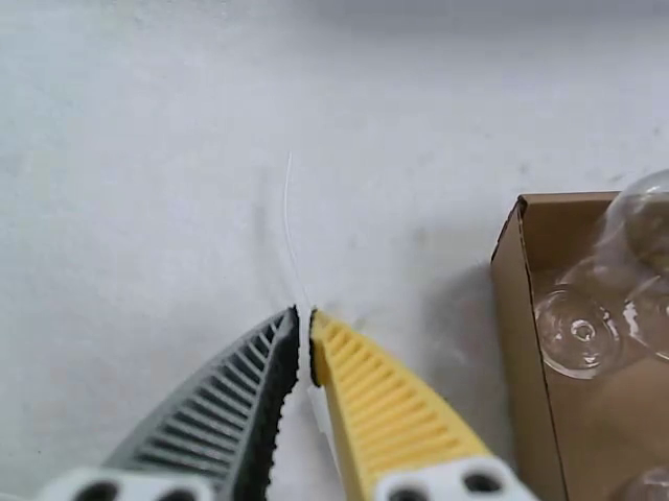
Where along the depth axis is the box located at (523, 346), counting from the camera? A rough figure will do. Around 17 cm.
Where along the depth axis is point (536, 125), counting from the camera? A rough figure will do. Around 25 cm.
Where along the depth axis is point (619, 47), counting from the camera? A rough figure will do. Around 27 cm.
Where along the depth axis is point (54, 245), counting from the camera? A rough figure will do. Around 22 cm.
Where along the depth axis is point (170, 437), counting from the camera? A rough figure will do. Around 8 cm.
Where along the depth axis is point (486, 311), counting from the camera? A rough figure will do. Around 20 cm.
